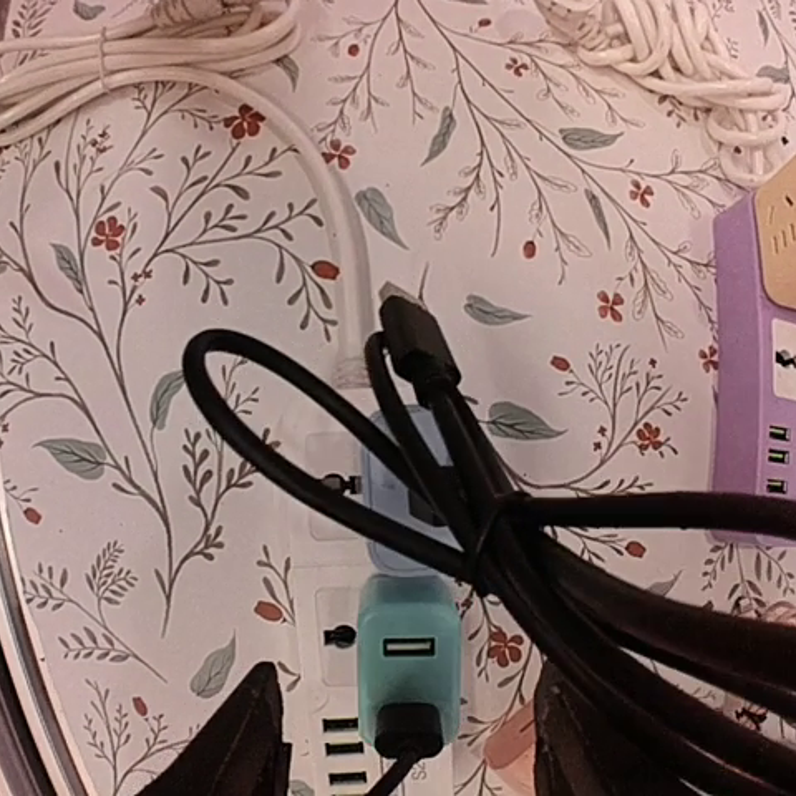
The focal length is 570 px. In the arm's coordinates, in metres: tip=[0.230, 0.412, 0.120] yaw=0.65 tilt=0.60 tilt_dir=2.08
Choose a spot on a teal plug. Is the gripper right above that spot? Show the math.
Teal plug: at (407, 617)
Going straight down, the gripper lands at: (393, 637)
Offset right in the image ≈ 0.004 m
Offset up in the image ≈ 0.005 m
Image right, in the arm's axes = (cos(yaw), sin(yaw)) = (cos(0.65), sin(0.65)) = (0.796, 0.605)
Image up, in the arm's axes = (-sin(yaw), cos(yaw)) = (-0.605, 0.796)
Move = offset right · image right + offset up · image up = 0.004 · (0.796, 0.605) + 0.005 · (-0.605, 0.796) = (0.000, 0.006) m
Goal = tip + move = (0.230, 0.412) + (0.000, 0.006) = (0.230, 0.418) m
Distance to move = √(0.000² + 0.006²) = 0.006 m
Lined up (within 0.02 m)? 0.006 < 0.02, so yes
